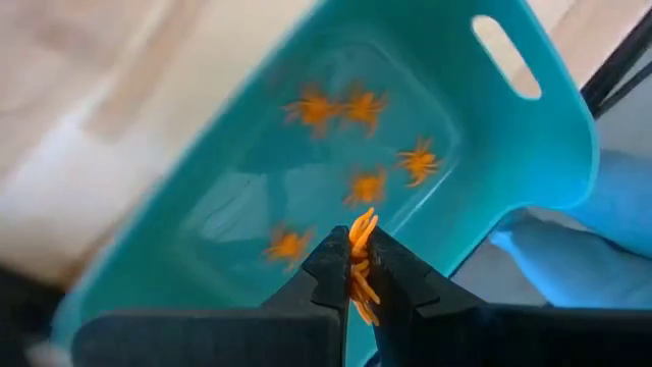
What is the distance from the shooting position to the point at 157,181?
0.586ft

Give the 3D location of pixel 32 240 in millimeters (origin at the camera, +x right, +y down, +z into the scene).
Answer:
(-155, 28, 171)

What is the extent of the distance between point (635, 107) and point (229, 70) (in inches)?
11.30

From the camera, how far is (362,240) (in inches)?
3.78

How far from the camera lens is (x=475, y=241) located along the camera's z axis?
18.1cm

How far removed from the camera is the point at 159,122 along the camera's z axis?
170 mm

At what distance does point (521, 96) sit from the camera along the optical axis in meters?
0.15

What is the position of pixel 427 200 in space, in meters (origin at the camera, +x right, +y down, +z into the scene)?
(0.065, 0.009, 0.216)

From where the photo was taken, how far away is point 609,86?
0.24 m

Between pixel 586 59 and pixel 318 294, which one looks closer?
pixel 318 294

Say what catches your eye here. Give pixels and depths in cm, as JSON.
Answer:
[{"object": "green tray", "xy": [530, 134], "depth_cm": 16.5}]

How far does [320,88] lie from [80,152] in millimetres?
127

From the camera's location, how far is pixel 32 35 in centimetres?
14.6

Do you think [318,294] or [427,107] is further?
[427,107]

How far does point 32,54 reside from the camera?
0.15m

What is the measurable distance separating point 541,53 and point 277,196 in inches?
5.59

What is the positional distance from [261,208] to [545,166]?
15.2cm

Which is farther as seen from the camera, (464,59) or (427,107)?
(427,107)
